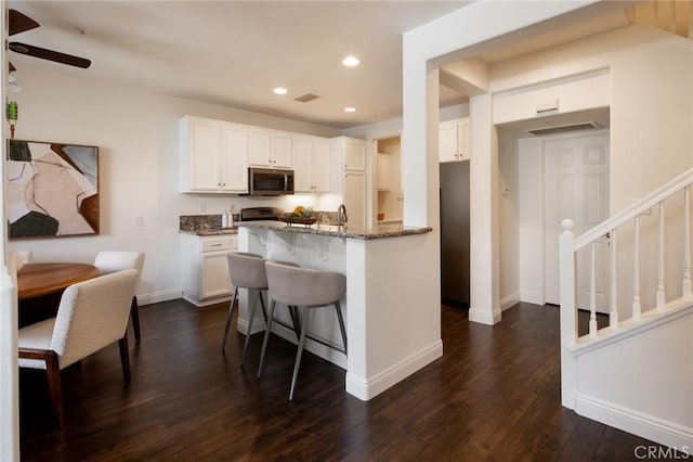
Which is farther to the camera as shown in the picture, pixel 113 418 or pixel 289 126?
pixel 289 126

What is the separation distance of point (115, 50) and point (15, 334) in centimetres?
287

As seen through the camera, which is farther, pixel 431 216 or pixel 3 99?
pixel 431 216

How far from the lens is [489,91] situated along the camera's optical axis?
12.1 feet

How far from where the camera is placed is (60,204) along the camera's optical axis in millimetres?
3748

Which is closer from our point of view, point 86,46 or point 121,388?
point 121,388

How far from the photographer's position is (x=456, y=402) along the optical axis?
2.26 meters

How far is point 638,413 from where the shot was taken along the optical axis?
192 cm

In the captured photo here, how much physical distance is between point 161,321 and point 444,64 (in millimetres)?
3622

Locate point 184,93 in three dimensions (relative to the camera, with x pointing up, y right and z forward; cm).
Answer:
(166, -196, 441)

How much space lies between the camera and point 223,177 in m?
4.70

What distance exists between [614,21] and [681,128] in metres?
0.97

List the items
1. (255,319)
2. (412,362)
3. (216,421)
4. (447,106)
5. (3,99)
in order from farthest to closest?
1. (447,106)
2. (255,319)
3. (412,362)
4. (216,421)
5. (3,99)

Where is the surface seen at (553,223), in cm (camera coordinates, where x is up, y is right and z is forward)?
(8, 246, 433)

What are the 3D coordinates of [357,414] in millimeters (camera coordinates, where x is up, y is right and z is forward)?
(-1077, 67, 2143)

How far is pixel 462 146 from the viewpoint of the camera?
14.2ft

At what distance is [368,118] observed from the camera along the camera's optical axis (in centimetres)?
580

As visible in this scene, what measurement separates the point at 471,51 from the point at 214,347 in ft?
10.1

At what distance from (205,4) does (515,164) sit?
12.1 ft

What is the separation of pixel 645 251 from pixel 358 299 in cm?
234

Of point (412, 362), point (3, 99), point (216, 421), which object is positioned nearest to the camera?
point (3, 99)

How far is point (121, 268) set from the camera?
3.16 m

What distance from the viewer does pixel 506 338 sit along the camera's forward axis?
3.32 metres
